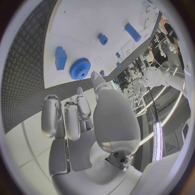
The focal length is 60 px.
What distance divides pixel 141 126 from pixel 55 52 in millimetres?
3133

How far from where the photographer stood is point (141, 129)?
1.832m

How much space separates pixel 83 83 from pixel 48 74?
182mm

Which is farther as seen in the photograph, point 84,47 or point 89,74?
point 89,74

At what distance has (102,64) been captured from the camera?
0.680ft

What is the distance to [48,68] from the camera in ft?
0.255

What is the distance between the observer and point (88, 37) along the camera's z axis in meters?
0.075

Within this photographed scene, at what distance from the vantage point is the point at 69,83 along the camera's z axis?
18.3 centimetres

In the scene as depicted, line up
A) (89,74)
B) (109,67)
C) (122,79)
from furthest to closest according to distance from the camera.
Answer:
(122,79) > (109,67) > (89,74)

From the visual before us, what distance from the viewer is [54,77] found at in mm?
108

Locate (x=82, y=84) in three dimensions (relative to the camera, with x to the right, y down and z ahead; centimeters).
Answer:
(-6.5, -5.1, 26.1)

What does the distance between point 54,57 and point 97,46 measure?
9.0 centimetres

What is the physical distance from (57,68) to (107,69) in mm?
267

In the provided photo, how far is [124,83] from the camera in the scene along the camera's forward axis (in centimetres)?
171.8

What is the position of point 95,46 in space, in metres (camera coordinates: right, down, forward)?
(-0.001, -0.091, 0.105)

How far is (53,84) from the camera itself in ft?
0.409

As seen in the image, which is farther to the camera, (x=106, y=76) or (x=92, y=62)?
(x=106, y=76)
